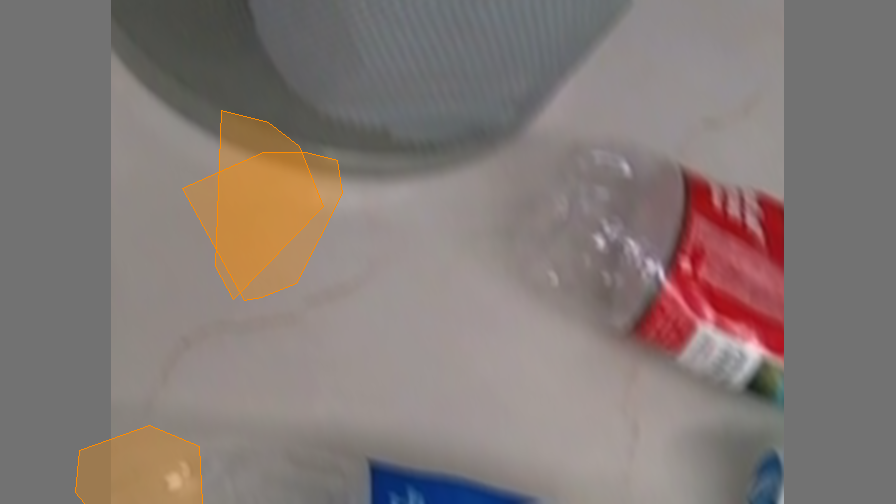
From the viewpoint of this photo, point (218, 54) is 33.6cm away.
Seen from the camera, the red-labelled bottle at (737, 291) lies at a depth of 35.0cm.
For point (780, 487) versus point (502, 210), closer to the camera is point (780, 487).
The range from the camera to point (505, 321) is 36.5cm.
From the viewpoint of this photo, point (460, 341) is 35.5cm away.
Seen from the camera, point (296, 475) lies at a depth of 29.2cm.
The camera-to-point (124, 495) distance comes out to 26.1cm.
